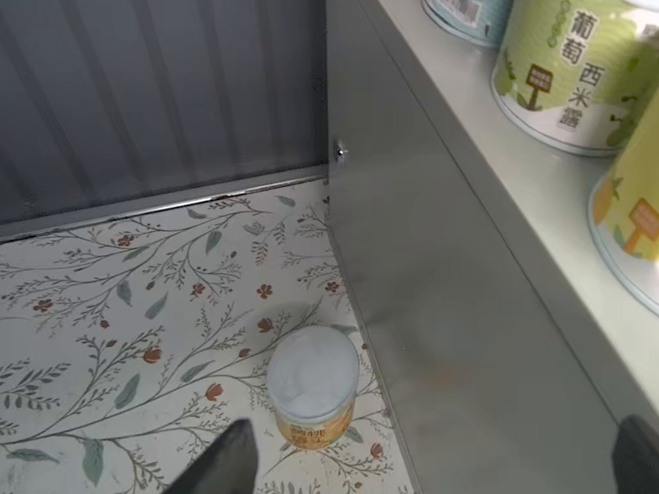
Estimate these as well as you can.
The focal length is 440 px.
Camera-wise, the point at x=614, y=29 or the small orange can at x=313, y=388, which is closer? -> The point at x=614, y=29
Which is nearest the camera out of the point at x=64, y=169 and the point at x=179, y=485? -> The point at x=179, y=485
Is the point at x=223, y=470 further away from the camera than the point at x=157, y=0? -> No
